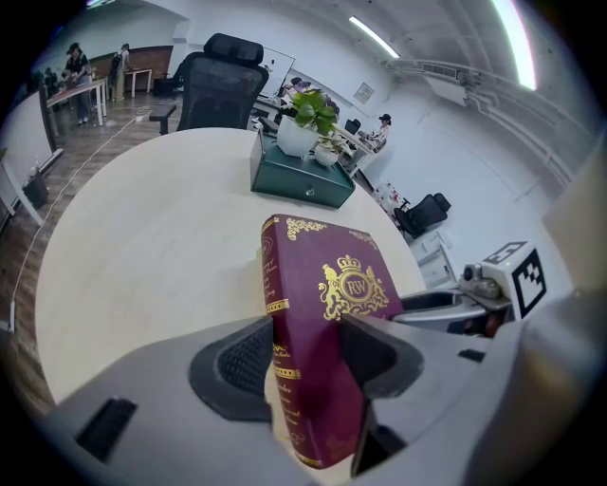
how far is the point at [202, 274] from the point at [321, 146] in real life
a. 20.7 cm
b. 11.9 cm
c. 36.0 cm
c
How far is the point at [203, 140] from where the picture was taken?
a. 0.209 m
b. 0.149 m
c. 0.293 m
c
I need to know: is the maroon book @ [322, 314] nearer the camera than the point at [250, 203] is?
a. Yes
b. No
a
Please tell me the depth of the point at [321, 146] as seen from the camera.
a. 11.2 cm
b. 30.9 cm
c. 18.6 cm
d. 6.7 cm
b
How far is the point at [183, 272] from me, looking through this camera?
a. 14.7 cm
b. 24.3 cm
a
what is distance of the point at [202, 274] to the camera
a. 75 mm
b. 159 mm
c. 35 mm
b
